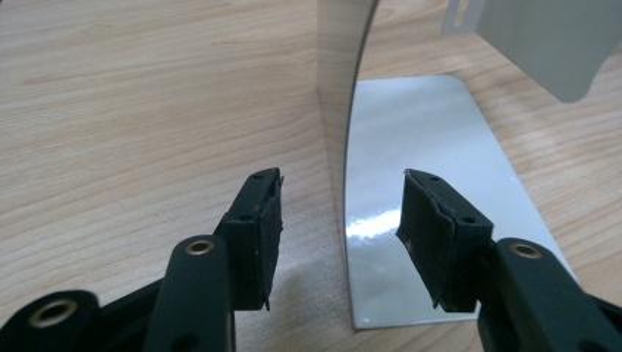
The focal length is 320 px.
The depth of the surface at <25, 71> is 203 millimeters.
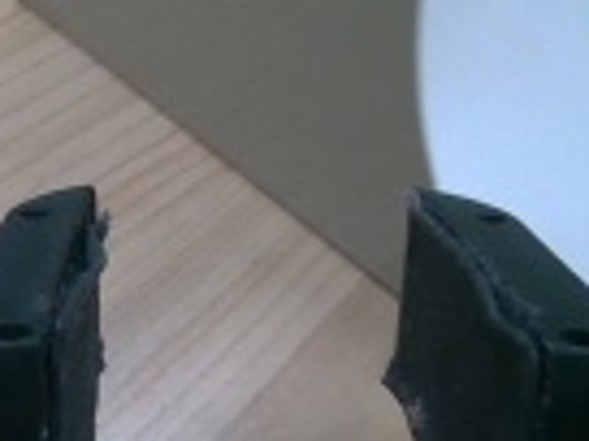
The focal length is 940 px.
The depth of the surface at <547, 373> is 74 millimeters.
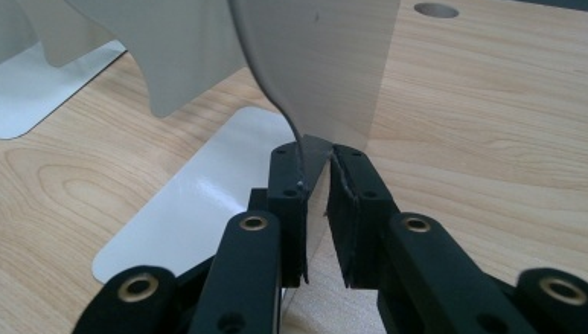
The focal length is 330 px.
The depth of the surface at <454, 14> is 370 millimeters.
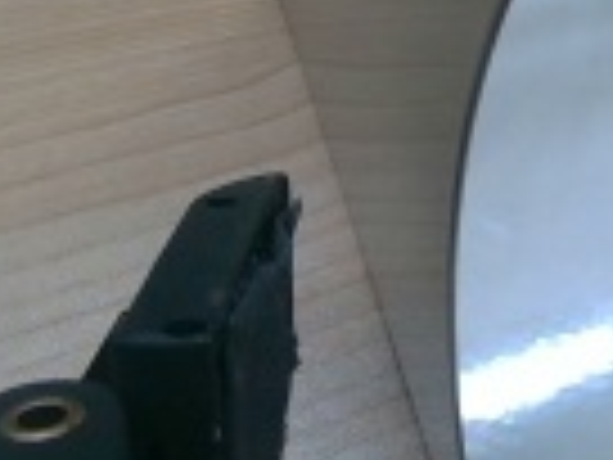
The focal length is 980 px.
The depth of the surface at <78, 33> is 188 millimeters.
